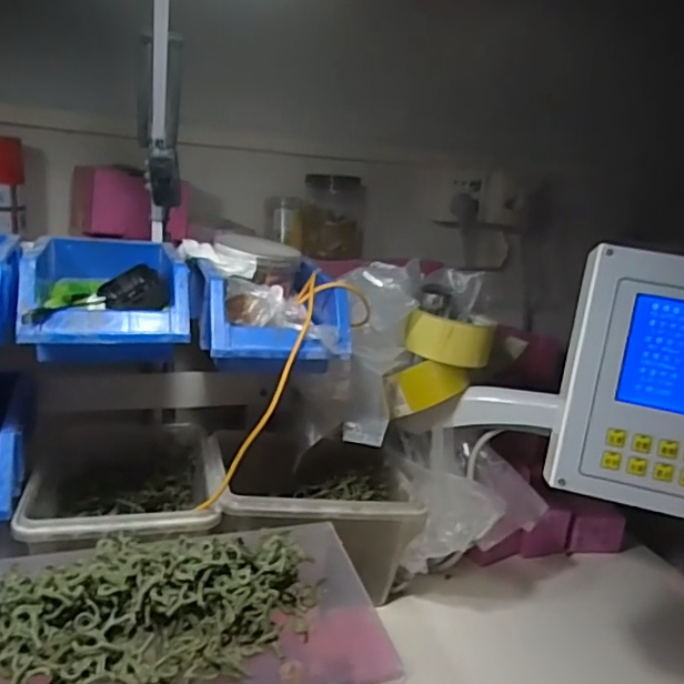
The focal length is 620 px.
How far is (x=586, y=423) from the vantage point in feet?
1.491

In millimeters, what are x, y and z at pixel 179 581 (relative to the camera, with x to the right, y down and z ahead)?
(-108, 158, 407)

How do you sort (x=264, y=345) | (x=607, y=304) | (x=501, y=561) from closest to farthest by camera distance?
1. (x=607, y=304)
2. (x=264, y=345)
3. (x=501, y=561)

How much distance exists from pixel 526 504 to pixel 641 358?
0.252 meters

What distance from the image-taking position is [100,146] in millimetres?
806

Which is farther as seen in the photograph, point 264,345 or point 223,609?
point 264,345

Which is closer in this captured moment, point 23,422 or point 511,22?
point 23,422

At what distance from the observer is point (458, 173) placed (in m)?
0.990

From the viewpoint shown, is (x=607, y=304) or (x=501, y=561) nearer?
(x=607, y=304)

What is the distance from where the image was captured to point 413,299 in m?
0.606

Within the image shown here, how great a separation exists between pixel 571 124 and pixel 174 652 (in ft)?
3.251

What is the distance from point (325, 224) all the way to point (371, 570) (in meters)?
0.483

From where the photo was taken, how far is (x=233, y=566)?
42.6 centimetres

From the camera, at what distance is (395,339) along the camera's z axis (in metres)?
0.640

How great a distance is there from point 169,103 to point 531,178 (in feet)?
2.109

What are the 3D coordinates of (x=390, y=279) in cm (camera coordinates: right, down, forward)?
(4.8, -6.3, 61.7)

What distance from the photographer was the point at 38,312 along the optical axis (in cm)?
44.2

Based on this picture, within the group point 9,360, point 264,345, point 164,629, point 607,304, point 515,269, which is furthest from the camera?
point 515,269

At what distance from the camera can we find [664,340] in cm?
44.7

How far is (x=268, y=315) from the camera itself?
52.7 cm

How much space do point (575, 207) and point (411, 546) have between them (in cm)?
80.2

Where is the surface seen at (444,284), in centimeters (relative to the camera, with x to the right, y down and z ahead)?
(10.7, -5.9, 63.9)

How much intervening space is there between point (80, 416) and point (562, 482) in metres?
0.460
